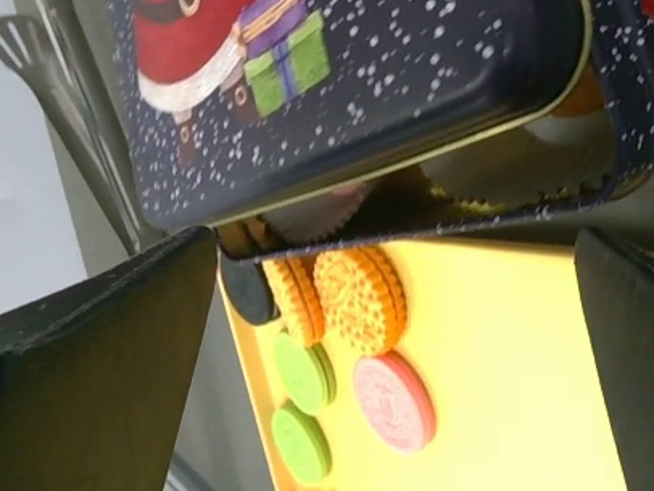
So is the yellow tray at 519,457 left of the fingers, or right of them?
a: right b: left
a
What is the lateral distance, with direction, from the gripper tips to the flower-shaped orange cookie at 358,285?
1.6 cm left
Camera distance of the yellow tray?
a: 38.3 cm b: 21.4 cm
b
